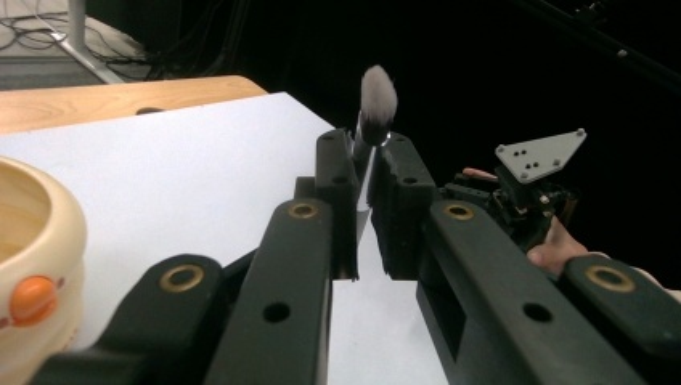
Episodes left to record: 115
> Please tell me the depth of the surface at (48, 275) as seen from the camera.
That's 14.5 cm.
> Which is further into the scene, the bowl near (37, 241) or the surface at (224, 209)?
That's the surface at (224, 209).
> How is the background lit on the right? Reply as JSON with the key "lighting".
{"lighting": "very dark"}
> Can you measure the surface at (289, 24) to the surface at (386, 52)?
Roughly 47.4 cm in a straight line.
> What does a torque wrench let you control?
How tightly a fastener is turned
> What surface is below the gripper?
It is a flat white surface on a wooden table.
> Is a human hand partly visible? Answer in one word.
Yes
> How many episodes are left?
There are 115 episodes left to record.
> I'd like to know the distance between the bowl near (37, 241) and the surface at (224, 209).
Approximately 20.5 cm.
